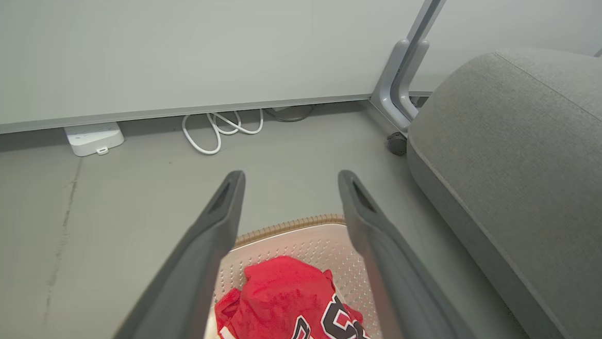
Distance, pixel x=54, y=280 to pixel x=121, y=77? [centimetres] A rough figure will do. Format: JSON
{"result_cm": 33}

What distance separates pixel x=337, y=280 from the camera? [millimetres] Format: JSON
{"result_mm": 395}

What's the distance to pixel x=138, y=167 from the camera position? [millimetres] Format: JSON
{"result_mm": 498}

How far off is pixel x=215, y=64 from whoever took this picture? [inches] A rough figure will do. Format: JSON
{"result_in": 19}

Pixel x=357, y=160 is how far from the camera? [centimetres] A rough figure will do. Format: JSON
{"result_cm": 65}

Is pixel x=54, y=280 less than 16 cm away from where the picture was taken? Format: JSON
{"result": false}

